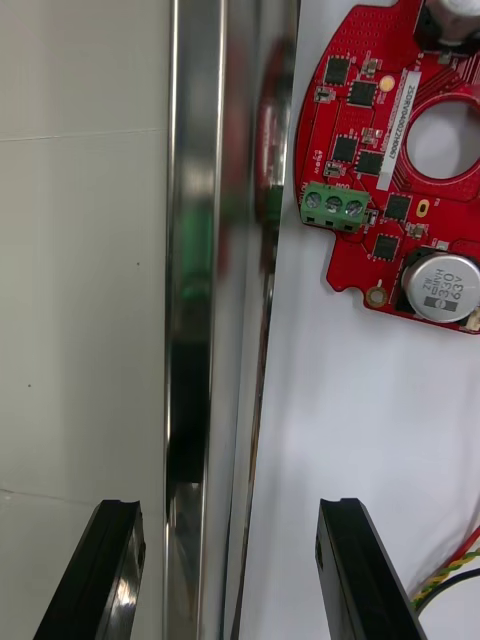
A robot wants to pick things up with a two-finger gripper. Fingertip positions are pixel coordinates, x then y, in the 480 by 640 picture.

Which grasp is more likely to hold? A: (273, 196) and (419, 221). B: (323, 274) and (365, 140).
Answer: B

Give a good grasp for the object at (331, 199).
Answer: [[313, 267], [355, 142]]

